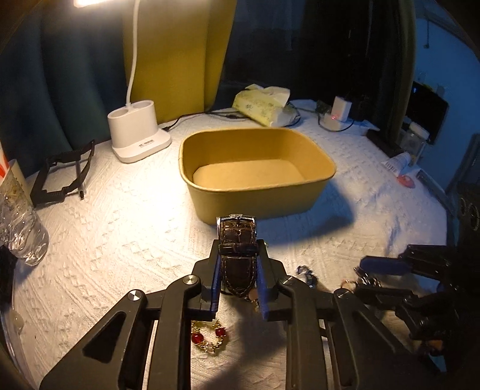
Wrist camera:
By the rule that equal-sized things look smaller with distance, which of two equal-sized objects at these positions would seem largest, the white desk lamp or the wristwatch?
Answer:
the wristwatch
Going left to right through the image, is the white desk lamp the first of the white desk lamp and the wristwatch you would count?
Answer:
yes
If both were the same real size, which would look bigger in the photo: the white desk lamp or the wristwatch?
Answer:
the wristwatch
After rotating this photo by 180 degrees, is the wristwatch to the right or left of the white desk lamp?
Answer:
left
